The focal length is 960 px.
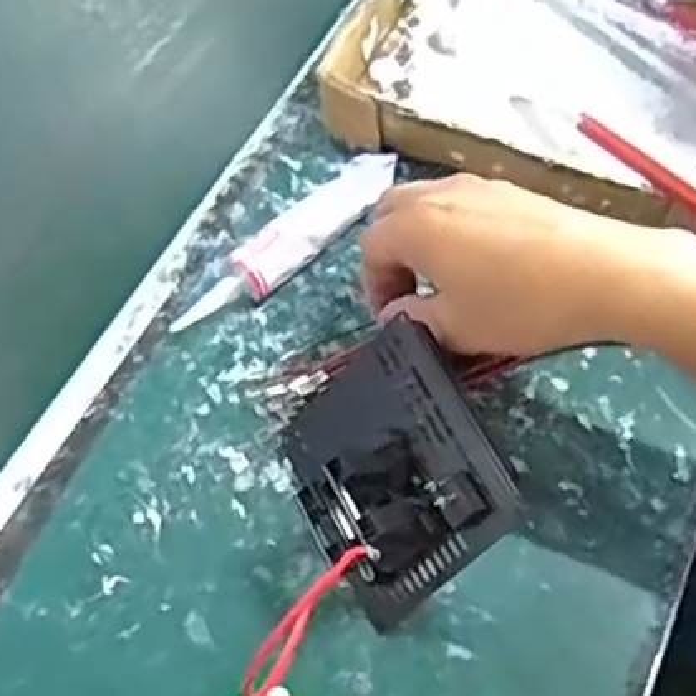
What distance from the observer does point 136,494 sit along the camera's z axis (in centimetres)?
42.4

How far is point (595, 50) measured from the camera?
22.13 inches

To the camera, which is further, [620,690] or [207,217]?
[207,217]

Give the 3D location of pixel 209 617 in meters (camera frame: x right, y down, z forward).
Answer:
(-0.055, 0.109, 0.395)

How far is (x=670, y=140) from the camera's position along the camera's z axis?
20.54 inches

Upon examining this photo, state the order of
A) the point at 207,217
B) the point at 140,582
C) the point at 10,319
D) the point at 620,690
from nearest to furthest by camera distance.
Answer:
the point at 620,690 → the point at 140,582 → the point at 207,217 → the point at 10,319

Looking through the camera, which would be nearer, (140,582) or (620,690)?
(620,690)

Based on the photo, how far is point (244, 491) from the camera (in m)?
0.423

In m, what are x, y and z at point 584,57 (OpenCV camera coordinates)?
(0.140, -0.171, 0.561)

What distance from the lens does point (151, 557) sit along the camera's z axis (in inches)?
16.12

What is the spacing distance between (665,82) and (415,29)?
5.90 inches

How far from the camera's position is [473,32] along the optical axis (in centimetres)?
56.3

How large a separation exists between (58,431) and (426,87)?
271 mm

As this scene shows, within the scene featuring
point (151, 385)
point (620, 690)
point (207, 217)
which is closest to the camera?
point (620, 690)

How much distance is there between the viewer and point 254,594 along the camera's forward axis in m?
0.398

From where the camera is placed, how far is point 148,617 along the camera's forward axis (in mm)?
397

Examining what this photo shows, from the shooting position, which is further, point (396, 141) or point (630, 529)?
point (396, 141)

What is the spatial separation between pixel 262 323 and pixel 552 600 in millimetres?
189

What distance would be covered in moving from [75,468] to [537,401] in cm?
20.7

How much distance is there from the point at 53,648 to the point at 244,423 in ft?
0.392

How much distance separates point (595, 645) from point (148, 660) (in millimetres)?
179

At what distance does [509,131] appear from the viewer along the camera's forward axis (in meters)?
0.518

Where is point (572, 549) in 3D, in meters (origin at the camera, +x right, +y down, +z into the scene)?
(0.096, 0.086, 0.399)
